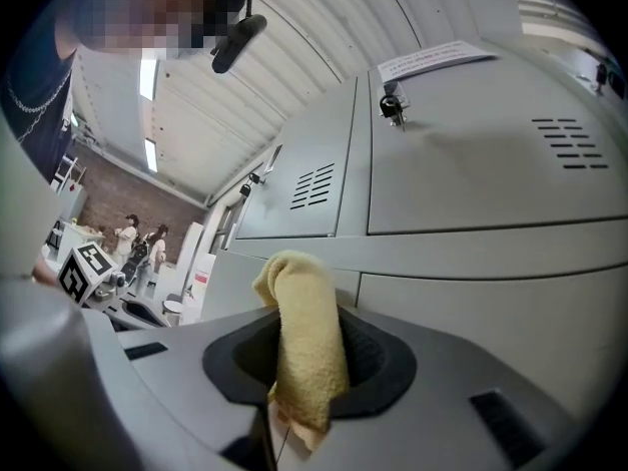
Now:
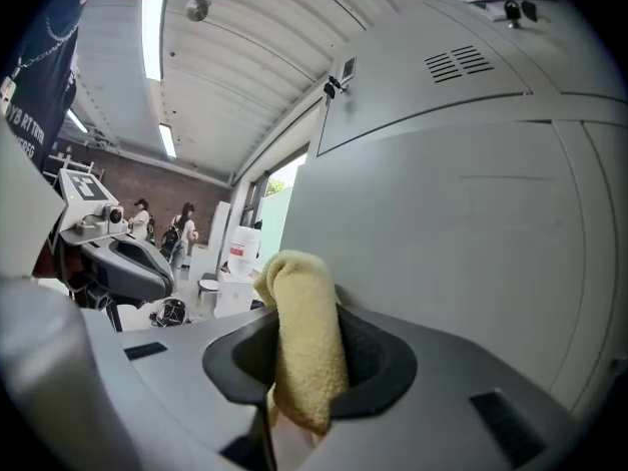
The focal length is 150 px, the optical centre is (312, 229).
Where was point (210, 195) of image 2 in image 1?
[185, 214]
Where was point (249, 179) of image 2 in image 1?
[225, 204]
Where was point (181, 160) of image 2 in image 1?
[161, 175]
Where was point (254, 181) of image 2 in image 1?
[230, 206]
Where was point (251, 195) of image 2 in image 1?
[225, 220]
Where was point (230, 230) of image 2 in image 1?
[200, 253]
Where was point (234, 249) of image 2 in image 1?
[199, 275]
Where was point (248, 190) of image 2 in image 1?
[223, 214]
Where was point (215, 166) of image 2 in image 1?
[193, 186]
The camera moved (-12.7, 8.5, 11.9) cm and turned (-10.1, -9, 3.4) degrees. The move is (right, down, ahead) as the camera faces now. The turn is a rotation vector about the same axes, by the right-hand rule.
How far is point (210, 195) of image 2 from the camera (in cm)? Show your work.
Same point in image 1: (185, 214)
Lens distortion: too large to triangulate
Depth ≈ 399.9 cm
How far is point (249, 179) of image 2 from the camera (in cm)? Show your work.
Same point in image 1: (225, 204)
Lens distortion: too large to triangulate
Depth ≈ 361.2 cm
